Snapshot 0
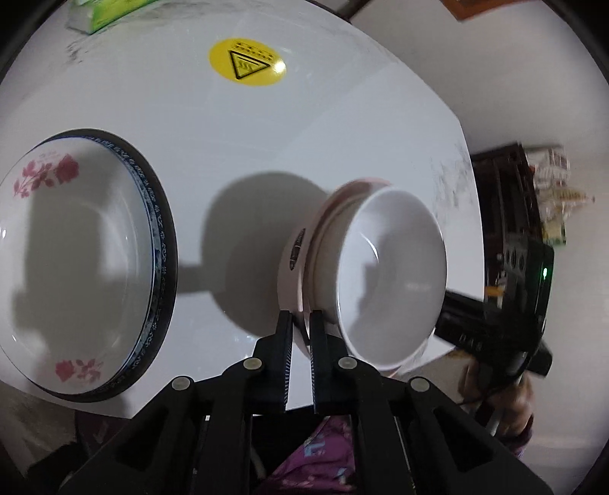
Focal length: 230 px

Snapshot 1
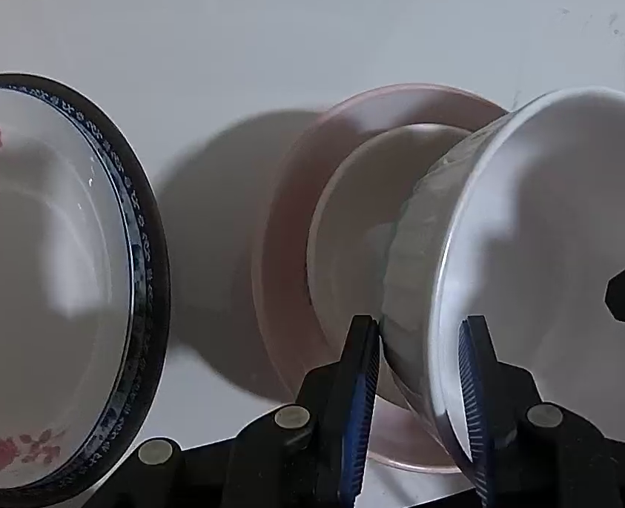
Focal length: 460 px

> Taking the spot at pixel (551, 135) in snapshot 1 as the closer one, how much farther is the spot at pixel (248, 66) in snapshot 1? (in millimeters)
approximately 119 millimetres
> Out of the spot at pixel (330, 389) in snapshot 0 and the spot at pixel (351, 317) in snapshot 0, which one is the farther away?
the spot at pixel (351, 317) in snapshot 0
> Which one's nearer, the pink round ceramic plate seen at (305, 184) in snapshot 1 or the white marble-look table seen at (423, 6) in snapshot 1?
the pink round ceramic plate
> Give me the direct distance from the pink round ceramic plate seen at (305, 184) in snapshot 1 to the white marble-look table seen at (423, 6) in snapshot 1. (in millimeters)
approximately 215 millimetres
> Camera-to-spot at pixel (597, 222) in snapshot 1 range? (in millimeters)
approximately 142 millimetres
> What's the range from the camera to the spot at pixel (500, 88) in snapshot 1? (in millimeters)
approximately 288 millimetres
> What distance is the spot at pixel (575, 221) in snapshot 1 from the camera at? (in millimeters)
approximately 147 millimetres
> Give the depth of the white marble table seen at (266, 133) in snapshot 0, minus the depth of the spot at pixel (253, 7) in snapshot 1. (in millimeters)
-45 millimetres
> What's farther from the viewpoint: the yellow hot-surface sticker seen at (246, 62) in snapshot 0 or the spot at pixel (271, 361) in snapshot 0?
the yellow hot-surface sticker seen at (246, 62) in snapshot 0
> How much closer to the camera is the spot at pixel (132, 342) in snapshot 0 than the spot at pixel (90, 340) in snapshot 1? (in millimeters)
77 millimetres
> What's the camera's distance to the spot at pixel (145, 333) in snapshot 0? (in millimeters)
approximately 118 millimetres
